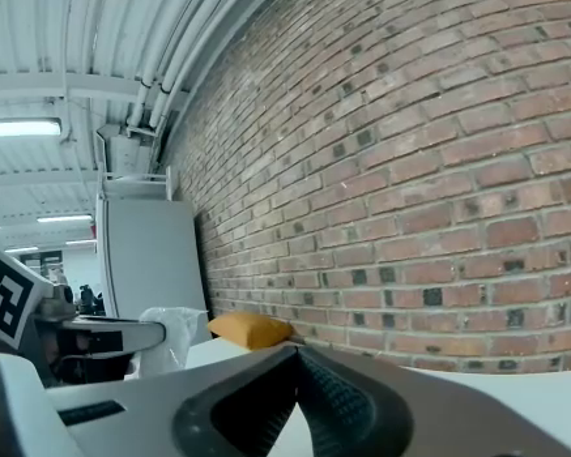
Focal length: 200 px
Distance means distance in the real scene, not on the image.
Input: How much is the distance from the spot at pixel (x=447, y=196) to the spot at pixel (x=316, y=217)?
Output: 35.0cm.
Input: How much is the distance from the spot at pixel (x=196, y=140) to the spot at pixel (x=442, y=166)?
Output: 150.7cm.
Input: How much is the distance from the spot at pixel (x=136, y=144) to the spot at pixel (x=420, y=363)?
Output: 290.2cm.
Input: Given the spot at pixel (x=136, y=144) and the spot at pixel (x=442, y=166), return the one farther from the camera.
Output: The spot at pixel (x=136, y=144).
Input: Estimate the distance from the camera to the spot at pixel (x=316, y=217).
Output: 59.3cm.
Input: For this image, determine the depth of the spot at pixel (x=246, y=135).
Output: 87.8cm.
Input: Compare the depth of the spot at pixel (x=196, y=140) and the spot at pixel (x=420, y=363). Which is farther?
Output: The spot at pixel (x=196, y=140).
